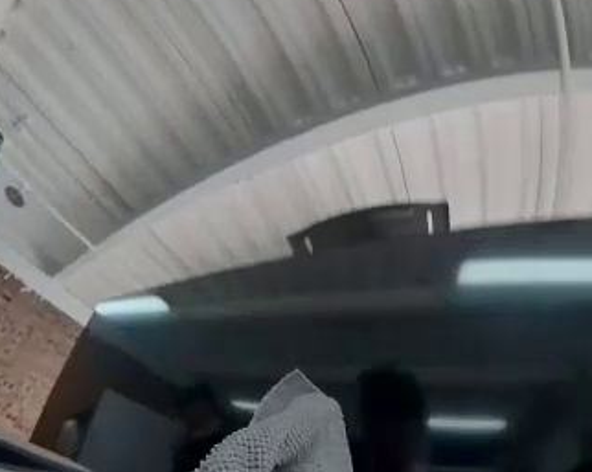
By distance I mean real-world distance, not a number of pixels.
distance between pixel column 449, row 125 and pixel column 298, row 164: 3.1 feet
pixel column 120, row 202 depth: 7.5 feet
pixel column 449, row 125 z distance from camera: 5.3 feet
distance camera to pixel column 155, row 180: 6.9 feet
